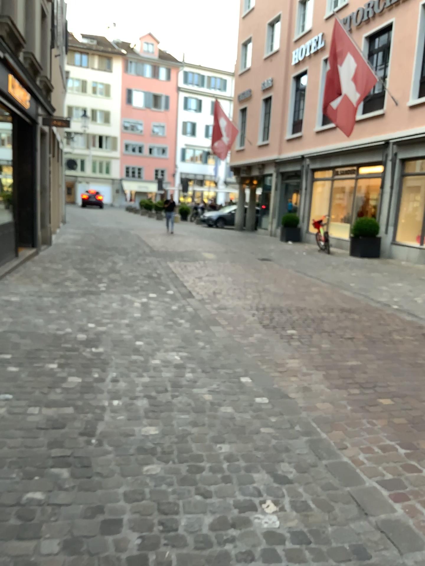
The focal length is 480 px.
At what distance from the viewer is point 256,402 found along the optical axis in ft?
10.9

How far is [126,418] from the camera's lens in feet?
9.57

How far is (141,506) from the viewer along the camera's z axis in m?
2.07

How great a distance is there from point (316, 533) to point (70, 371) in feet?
7.36

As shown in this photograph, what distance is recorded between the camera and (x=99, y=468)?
2344mm

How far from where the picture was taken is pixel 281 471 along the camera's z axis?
8.01ft

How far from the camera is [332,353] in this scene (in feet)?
14.6

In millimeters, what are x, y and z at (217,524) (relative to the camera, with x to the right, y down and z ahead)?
(22, 1035, 1992)

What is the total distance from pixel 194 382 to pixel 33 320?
2.16 m

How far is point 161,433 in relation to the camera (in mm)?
2748

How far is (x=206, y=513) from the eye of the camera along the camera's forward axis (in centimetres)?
206

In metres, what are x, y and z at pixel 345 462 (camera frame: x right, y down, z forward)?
(0.72, 1.00, 2.56)

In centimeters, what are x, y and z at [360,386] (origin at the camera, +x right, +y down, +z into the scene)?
(114, 84, 364)

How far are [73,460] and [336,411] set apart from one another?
174 cm

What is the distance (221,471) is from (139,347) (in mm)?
2091

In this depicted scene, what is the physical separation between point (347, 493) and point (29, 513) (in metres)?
1.45

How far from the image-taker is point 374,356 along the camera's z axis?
441 cm
